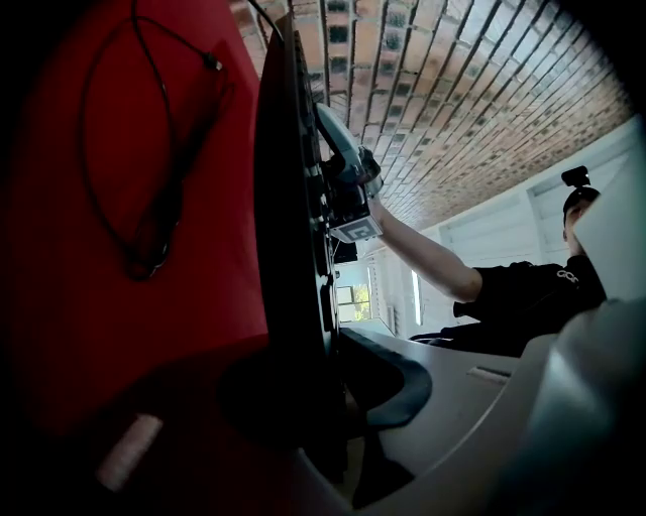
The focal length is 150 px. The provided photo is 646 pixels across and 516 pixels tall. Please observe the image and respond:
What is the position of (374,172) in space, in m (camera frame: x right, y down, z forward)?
(0.072, -0.114, 0.193)

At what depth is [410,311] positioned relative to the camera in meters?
3.118

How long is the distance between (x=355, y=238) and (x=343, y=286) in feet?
13.188

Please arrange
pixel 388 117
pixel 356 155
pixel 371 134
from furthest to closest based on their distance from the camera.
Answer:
pixel 371 134 > pixel 388 117 > pixel 356 155

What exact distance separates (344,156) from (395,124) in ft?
1.474

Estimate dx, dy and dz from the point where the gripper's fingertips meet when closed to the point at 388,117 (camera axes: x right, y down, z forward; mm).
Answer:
(198, -492, 260)

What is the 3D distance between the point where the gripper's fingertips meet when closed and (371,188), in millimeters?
178

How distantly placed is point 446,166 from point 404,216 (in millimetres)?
881

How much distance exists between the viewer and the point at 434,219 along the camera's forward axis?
1.665 m

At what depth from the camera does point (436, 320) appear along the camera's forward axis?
243.7cm

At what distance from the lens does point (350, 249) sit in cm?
107.5

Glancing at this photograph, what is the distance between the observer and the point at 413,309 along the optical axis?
3023 mm

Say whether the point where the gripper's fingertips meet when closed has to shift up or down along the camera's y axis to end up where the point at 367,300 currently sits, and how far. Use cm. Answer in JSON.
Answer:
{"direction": "down", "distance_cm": 121.9}

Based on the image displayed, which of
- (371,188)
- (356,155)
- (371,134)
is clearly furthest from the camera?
(371,134)

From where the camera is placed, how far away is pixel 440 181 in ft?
2.548

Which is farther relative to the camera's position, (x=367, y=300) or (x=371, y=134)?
(x=367, y=300)

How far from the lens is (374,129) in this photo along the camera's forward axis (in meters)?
0.425

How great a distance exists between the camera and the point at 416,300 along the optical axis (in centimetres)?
289.6

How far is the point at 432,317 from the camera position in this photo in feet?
8.385

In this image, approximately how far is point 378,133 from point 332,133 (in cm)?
46.3

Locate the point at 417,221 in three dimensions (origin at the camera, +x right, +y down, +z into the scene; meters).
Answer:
(1.165, -0.410, 1.707)

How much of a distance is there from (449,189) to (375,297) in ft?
11.730

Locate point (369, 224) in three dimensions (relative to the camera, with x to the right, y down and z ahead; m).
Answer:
(0.060, -0.039, 0.192)

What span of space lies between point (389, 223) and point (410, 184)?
31.46 inches

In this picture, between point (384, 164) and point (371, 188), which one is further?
point (384, 164)
